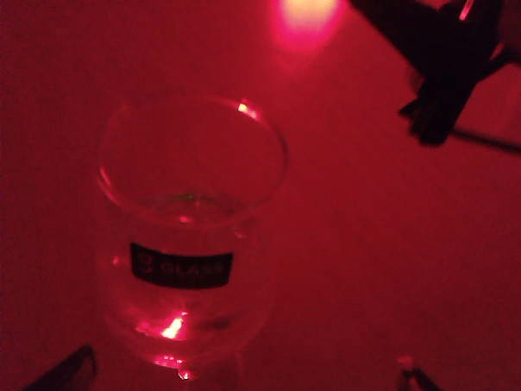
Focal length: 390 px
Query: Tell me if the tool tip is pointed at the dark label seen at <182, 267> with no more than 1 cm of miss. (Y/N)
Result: N.
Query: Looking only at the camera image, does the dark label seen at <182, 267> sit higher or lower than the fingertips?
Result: Higher.
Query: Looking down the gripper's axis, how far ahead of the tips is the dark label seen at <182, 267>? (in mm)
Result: 24 mm.
